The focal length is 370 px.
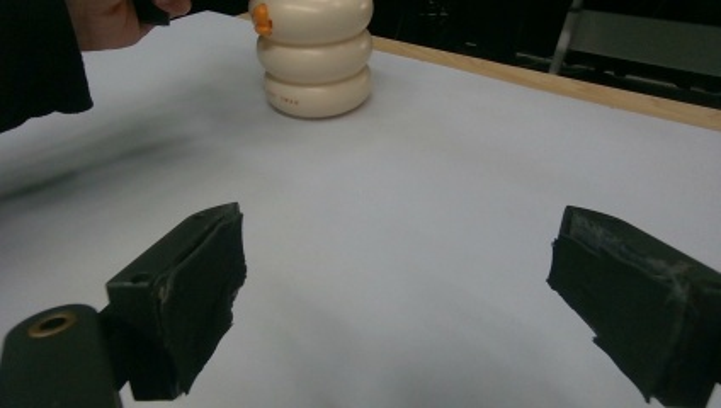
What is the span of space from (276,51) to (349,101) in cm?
7.3

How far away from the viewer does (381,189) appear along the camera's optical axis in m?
0.260

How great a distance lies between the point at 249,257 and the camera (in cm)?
21.7

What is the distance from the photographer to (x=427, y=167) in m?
0.278

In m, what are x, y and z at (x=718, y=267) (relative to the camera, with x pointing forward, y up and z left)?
(0.204, -0.036, -0.198)

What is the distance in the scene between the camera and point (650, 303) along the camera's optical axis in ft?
0.213

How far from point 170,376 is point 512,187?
244 millimetres

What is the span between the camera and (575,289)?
0.274 feet

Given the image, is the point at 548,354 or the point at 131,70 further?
the point at 131,70

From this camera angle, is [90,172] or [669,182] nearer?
[669,182]

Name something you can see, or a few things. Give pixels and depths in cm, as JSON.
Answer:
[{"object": "cream holder", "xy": [313, 58], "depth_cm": 29.2}]

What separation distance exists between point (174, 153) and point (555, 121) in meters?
0.326

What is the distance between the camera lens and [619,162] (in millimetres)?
280

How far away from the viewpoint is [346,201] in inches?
9.92

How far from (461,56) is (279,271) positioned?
0.408 meters

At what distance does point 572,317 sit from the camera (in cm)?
18.5

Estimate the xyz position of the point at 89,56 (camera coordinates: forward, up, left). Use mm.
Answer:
(462, 185, 341)

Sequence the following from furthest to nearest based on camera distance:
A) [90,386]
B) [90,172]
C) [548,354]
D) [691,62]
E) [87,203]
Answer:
[691,62], [90,172], [87,203], [548,354], [90,386]
